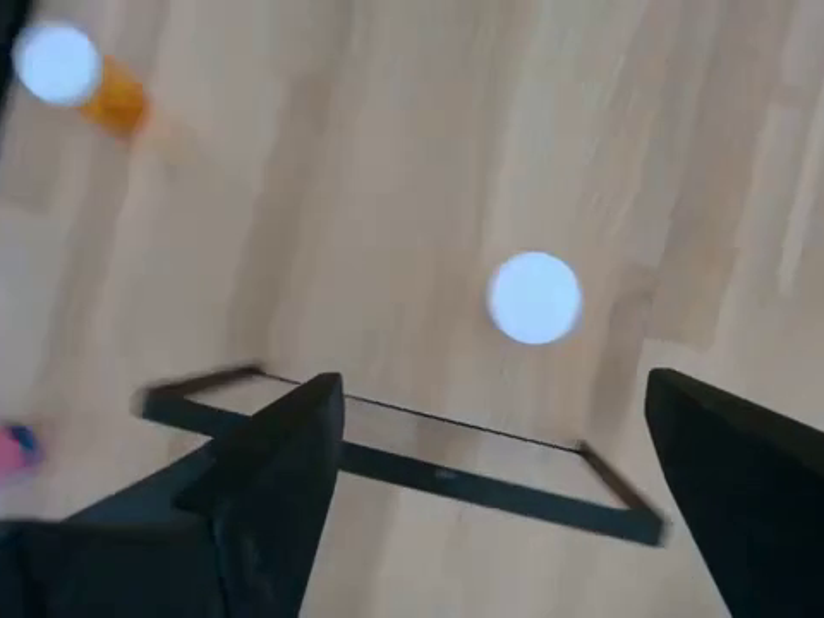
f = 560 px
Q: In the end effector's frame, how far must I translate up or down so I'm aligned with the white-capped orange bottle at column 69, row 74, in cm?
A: up: 7
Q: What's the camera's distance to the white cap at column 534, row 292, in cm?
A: 28
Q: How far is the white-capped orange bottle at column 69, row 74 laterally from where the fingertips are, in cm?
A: left: 23
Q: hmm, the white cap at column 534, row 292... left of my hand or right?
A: right
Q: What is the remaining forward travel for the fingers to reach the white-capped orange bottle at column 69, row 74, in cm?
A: 25
